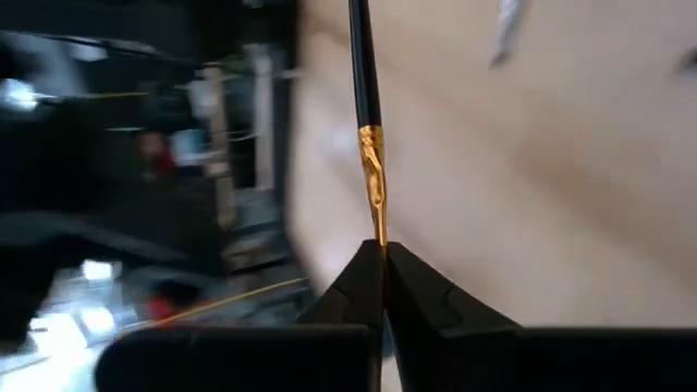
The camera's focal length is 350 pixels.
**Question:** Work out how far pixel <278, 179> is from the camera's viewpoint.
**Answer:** I'd estimate 0.628 meters.

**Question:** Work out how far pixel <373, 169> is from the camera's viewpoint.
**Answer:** I'd estimate 0.101 meters.

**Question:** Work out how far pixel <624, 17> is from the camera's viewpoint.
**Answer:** I'd estimate 0.144 meters.

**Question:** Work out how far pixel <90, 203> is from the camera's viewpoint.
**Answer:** I'd estimate 0.139 meters.

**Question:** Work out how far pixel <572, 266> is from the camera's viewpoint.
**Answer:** I'd estimate 0.184 meters.

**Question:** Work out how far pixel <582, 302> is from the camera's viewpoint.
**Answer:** I'd estimate 0.182 meters.

